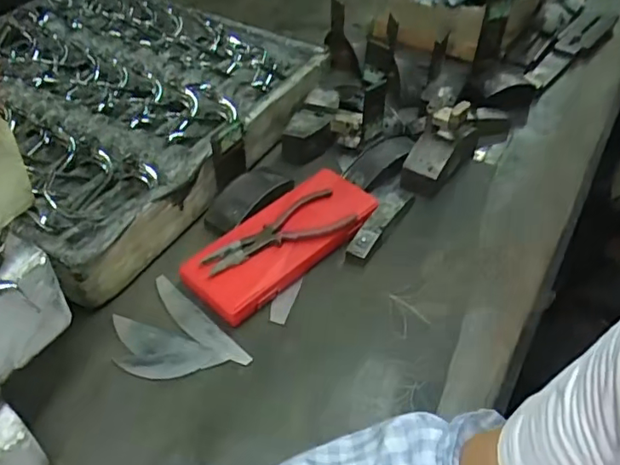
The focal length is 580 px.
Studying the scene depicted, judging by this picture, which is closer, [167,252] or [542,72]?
[167,252]

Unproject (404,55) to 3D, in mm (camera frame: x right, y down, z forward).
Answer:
(165, -311, 1035)

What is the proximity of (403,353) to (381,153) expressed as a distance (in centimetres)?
33.8

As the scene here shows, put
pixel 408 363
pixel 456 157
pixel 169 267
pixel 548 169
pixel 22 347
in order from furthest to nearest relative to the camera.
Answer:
pixel 548 169, pixel 456 157, pixel 169 267, pixel 408 363, pixel 22 347

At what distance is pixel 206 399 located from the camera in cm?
57.2

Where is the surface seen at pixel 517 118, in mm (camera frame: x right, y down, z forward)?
(337, -185, 967)

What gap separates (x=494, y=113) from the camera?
939mm

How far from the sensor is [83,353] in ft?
1.958

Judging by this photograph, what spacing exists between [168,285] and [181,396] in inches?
5.71

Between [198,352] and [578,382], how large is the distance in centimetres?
40.3

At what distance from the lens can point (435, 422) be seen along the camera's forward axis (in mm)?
433

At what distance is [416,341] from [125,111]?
0.498 meters

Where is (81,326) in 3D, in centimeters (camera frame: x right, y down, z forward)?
(-24.6, 10.1, 61.7)

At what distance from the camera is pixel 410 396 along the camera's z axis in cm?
59.9

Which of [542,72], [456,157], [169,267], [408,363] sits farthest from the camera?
[542,72]

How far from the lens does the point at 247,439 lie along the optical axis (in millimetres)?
548

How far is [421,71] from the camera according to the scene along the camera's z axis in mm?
999

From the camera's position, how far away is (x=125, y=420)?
1.831 ft

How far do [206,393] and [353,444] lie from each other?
19.4 cm

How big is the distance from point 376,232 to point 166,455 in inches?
13.79

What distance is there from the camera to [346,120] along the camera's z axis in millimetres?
850

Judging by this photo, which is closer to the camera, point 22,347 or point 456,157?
point 22,347

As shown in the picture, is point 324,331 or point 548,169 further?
point 548,169
